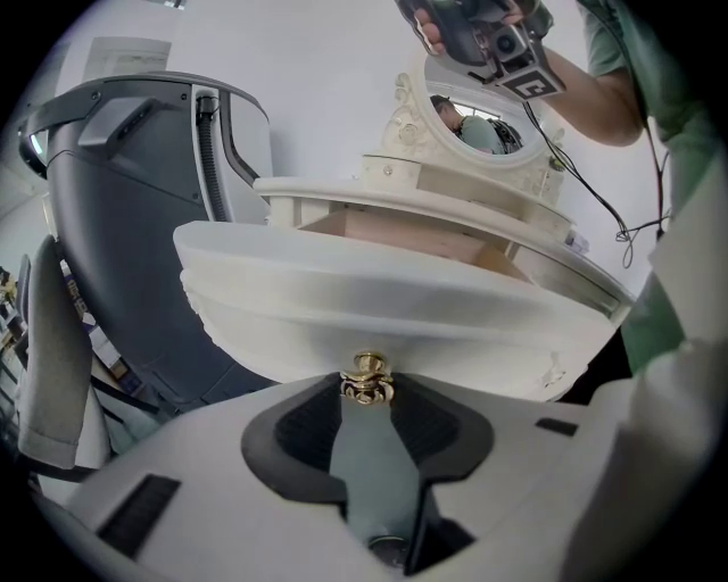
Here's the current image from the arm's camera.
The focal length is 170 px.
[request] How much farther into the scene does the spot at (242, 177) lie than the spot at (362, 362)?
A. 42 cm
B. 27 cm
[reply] B
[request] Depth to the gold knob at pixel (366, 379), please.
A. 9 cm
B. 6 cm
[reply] A
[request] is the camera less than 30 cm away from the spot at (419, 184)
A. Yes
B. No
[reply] B
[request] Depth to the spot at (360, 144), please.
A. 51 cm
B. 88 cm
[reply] A
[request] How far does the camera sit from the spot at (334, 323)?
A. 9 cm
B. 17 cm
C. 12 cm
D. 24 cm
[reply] A
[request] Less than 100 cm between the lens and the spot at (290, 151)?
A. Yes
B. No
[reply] A
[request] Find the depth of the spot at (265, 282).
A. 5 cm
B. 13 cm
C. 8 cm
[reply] C
